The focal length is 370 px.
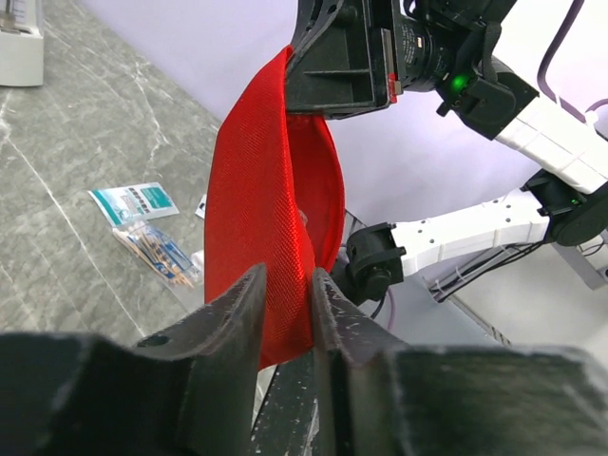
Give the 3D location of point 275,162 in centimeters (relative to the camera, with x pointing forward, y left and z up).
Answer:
(16.4, 1.2, 3.0)

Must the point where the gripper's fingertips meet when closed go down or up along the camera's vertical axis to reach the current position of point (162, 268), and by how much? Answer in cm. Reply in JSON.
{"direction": "down", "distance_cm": 2.7}

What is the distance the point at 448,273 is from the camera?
827 mm

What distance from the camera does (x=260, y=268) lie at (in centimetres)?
14.3

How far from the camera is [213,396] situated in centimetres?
7.1

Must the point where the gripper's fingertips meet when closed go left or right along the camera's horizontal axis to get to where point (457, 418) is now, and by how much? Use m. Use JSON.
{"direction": "right", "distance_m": 0.018}

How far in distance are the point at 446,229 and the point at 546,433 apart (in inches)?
19.71

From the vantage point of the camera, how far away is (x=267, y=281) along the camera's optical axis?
151 mm

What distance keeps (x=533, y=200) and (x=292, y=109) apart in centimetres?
40.7

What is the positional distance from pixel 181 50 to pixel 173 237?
18.14 inches

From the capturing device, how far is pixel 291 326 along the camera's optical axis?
141 mm

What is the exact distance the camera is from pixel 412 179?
770 mm

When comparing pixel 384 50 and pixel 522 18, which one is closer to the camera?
pixel 384 50

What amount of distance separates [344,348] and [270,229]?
91mm

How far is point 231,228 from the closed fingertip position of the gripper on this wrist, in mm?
48

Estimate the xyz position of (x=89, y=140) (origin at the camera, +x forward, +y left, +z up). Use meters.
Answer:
(0.502, 0.290, 0.123)

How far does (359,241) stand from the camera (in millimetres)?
522

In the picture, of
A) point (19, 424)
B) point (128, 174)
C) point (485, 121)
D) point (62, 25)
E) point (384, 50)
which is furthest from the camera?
point (62, 25)

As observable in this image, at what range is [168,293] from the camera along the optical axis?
42.7cm

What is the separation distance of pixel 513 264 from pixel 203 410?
0.930 m

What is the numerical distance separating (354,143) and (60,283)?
57.4cm

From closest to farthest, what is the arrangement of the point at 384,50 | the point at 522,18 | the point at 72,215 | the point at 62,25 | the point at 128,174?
the point at 384,50 < the point at 72,215 < the point at 128,174 < the point at 522,18 < the point at 62,25

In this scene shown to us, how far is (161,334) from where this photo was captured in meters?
0.080

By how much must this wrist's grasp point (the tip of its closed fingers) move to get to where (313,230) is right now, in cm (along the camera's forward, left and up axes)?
(8.4, -1.3, 1.8)

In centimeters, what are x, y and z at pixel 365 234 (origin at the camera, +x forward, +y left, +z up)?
(52.4, -8.8, -0.5)

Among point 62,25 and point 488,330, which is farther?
point 488,330
